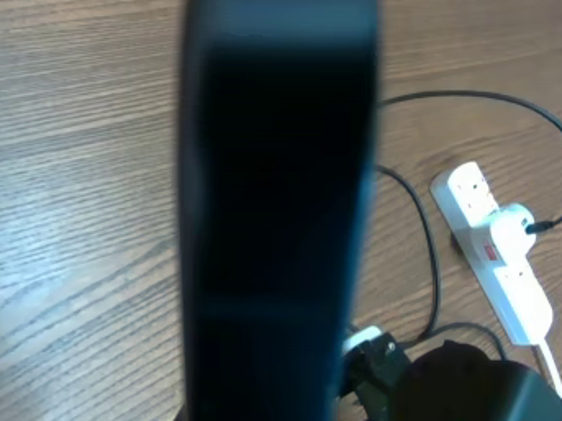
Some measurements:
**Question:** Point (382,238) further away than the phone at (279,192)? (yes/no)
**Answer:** yes

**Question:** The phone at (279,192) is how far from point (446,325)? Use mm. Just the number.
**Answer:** 540

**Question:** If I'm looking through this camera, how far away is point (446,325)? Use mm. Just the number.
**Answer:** 545

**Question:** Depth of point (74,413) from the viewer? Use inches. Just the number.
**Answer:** 12.8

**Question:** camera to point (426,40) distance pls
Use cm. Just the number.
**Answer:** 62.9

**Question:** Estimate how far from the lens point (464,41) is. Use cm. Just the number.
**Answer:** 67.2

